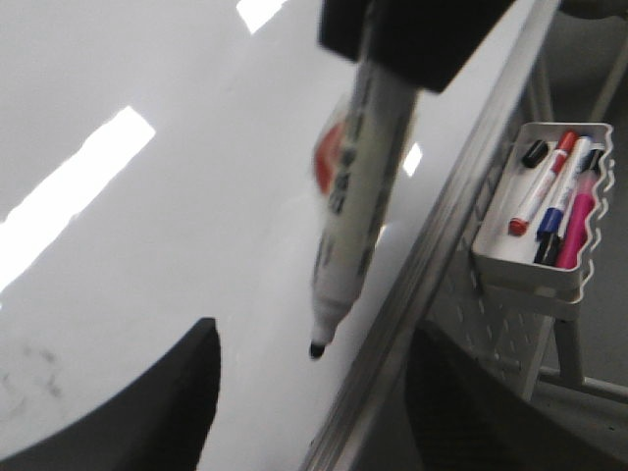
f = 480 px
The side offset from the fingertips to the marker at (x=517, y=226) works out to 196 mm right.
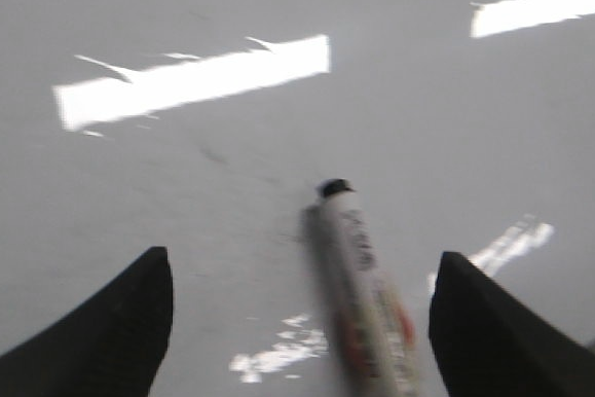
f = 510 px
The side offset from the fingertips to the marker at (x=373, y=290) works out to 31 mm right.
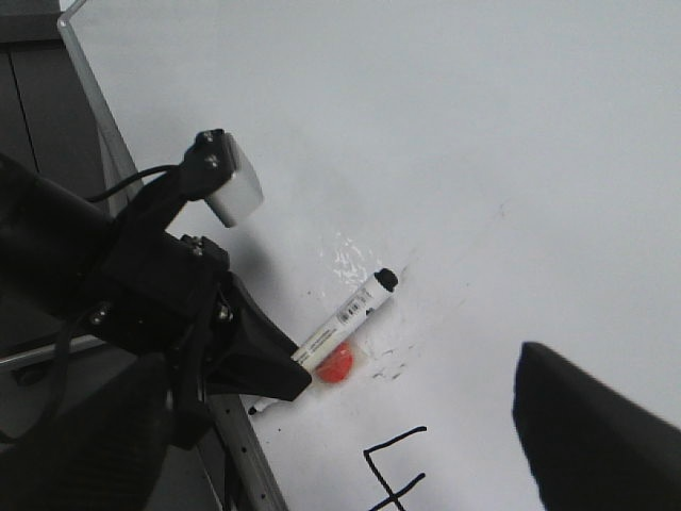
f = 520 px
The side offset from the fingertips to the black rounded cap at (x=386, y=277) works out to 29 mm right.
